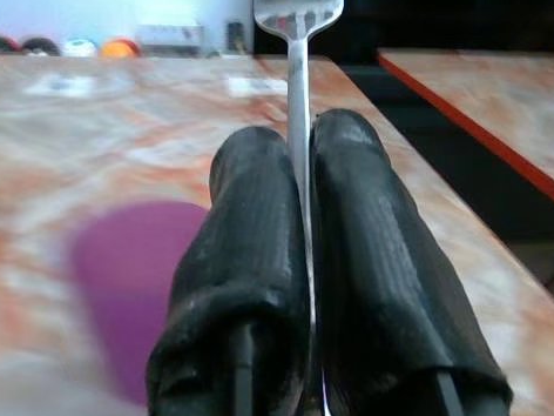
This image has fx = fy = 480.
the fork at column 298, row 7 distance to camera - 0.12 m
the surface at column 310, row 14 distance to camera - 0.12 m
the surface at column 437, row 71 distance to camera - 0.85 m
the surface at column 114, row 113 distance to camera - 0.58 m
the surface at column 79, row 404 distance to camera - 0.22 m
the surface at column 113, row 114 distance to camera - 0.58 m
